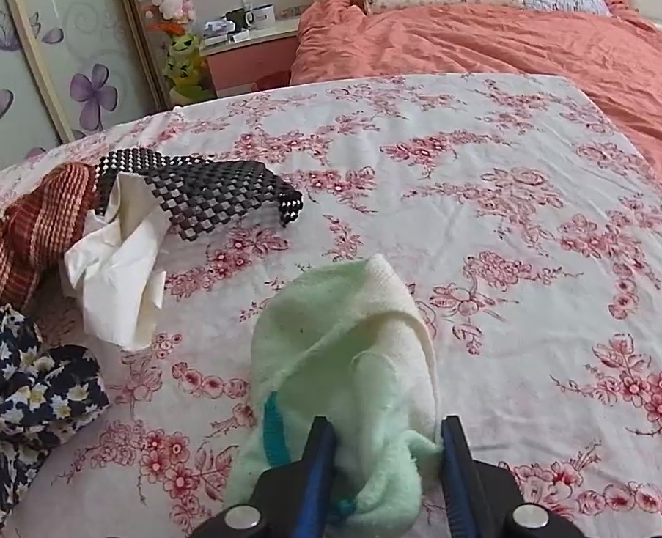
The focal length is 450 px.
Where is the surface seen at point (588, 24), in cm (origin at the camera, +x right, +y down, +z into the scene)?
(94.4, -99.9, 136.0)

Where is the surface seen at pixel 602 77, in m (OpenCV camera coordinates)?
(0.702, -0.549, 0.981)

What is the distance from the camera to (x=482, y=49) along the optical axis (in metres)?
1.17

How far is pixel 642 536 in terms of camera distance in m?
0.09

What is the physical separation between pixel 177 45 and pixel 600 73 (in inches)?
67.51

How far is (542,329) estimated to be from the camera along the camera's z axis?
0.14 metres

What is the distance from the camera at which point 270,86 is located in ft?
5.64

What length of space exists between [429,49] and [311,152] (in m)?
1.11

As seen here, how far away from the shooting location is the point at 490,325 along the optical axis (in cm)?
14.7

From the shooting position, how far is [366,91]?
0.31 metres

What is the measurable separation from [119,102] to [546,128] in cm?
202.3

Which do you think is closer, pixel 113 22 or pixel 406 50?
pixel 406 50

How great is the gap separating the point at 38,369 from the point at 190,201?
8.8 centimetres

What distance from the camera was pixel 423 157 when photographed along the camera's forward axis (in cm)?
23.1

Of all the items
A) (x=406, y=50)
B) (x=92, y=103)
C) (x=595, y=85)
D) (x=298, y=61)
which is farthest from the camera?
(x=92, y=103)

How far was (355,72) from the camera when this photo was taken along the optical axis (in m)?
1.07

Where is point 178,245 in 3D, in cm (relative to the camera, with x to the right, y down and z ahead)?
(-7.4, -1.3, 20.9)

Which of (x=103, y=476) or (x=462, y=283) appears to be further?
(x=462, y=283)

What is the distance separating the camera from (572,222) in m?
0.18

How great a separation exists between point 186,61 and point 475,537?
7.179 feet

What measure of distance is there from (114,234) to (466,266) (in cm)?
14.0

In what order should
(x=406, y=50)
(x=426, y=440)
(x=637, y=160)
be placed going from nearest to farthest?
(x=426, y=440) < (x=637, y=160) < (x=406, y=50)
